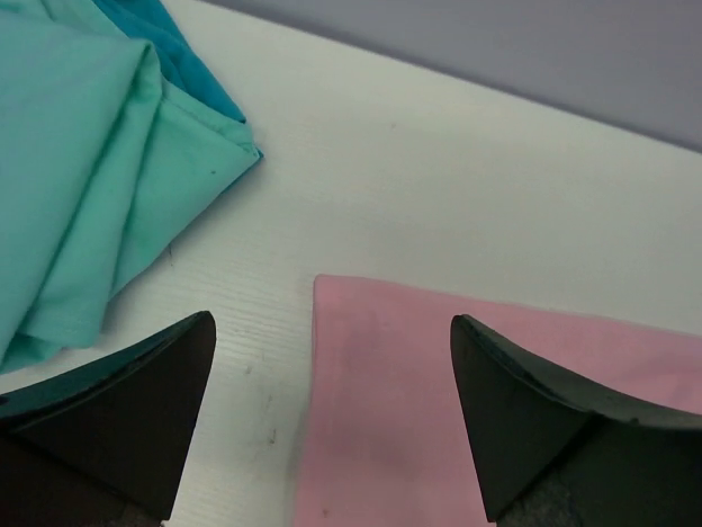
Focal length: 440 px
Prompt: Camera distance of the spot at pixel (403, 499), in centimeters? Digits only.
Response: 26.4

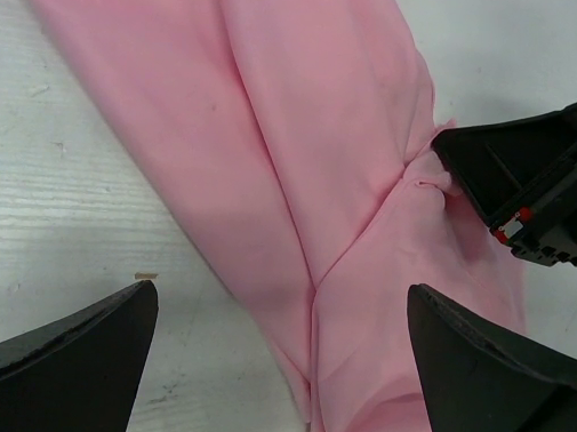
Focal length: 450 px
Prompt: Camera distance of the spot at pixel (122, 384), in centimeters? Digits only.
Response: 12.0

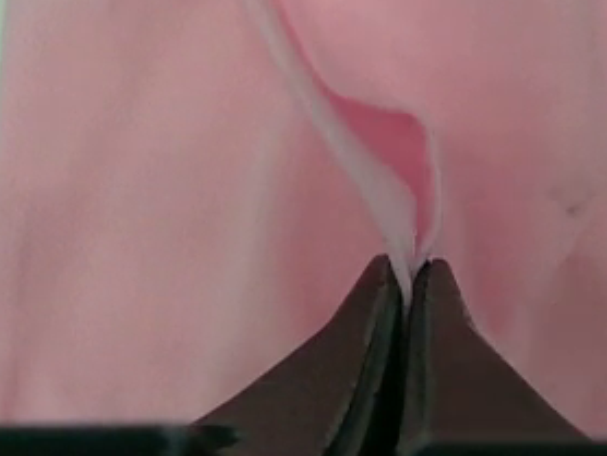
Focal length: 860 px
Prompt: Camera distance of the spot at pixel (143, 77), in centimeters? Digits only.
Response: 21.7

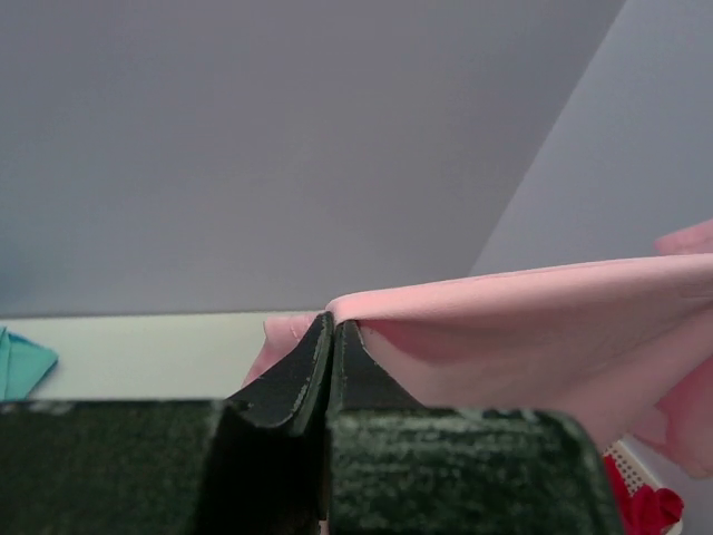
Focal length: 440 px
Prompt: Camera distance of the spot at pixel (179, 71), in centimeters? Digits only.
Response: 58.6

